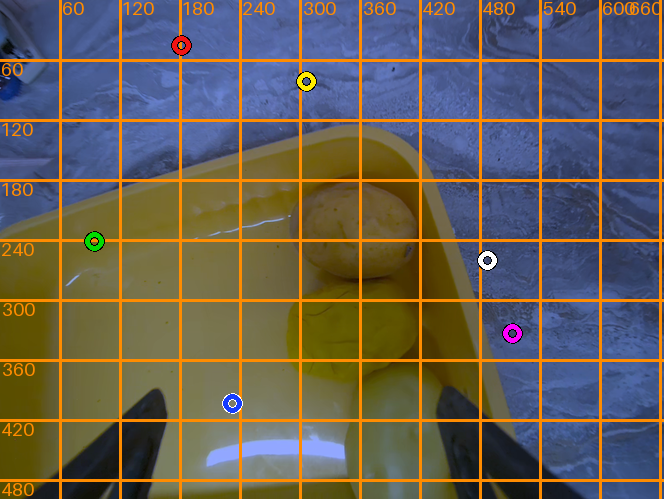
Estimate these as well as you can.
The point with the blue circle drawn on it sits 22 cm from the camera.
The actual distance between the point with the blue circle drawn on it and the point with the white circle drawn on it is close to 22 cm.
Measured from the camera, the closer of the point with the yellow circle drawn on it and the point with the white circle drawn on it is the point with the white circle drawn on it.
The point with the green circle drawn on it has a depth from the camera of 23 cm.
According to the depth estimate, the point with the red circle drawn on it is 30 cm from the camera.
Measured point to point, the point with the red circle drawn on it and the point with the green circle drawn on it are 23 cm apart.
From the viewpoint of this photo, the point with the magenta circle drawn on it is 21 cm away.
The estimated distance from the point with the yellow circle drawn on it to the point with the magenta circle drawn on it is 27 cm.
